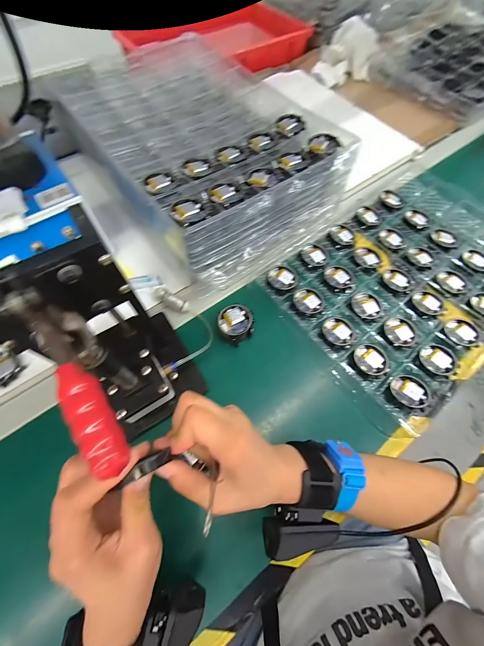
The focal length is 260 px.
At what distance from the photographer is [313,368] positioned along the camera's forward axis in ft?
1.215

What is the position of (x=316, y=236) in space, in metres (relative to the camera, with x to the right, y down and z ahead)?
(0.127, -0.147, 0.451)

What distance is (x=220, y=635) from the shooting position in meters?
0.248

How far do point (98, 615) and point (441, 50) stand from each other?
1.249m

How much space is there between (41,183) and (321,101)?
62.5 centimetres

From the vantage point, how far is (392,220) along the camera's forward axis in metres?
0.474

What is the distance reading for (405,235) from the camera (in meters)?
0.461

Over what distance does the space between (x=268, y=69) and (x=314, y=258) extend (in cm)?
58.4

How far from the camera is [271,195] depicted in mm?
330

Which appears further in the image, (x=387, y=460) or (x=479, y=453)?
(x=479, y=453)

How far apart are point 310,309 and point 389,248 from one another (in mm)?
191

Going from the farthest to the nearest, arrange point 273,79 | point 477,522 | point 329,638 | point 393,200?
point 273,79 → point 393,200 → point 329,638 → point 477,522

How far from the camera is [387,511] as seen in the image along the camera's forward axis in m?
0.239

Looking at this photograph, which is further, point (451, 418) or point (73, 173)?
point (451, 418)

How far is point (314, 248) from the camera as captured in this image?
0.442 meters

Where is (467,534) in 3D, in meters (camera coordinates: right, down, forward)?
(0.191, 0.179, 0.225)

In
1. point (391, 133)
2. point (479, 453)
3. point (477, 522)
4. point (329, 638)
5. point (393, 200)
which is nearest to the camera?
point (477, 522)

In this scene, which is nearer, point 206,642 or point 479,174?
point 206,642

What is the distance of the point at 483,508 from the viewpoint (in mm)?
239

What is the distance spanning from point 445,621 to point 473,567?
3.73 inches

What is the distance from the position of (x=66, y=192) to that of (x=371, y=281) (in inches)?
17.45

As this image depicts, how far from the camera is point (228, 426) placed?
0.651ft

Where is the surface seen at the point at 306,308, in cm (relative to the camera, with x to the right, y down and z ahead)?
(9.4, -2.1, 38.9)
